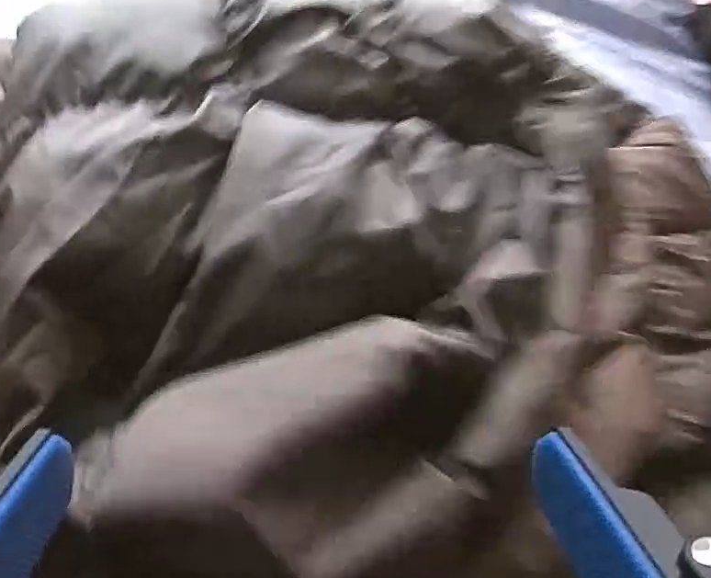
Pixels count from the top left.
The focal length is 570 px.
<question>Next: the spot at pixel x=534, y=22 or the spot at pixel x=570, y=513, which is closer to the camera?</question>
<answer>the spot at pixel x=570, y=513</answer>
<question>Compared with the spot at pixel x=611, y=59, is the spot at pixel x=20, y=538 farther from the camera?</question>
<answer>no</answer>
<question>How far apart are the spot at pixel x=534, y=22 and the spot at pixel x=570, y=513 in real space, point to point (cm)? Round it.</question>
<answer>56 cm</answer>
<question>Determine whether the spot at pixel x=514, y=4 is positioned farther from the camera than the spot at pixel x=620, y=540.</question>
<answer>yes</answer>
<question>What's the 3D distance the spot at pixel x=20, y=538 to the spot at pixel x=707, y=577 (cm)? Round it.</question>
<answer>11 cm</answer>
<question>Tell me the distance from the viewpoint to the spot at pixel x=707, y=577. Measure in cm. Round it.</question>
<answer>6 cm</answer>
